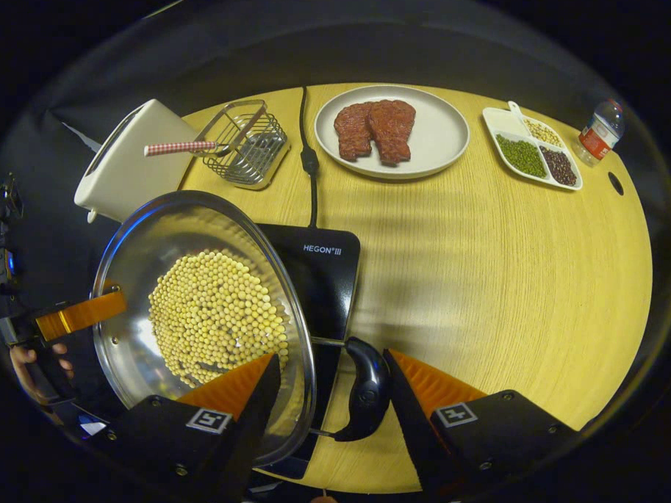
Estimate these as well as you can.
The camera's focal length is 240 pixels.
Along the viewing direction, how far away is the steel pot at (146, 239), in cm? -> 18 cm
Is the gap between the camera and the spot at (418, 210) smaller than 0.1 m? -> No
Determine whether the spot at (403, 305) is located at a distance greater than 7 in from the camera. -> Yes
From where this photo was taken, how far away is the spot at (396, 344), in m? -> 0.22 m
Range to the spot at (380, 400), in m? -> 0.11 m
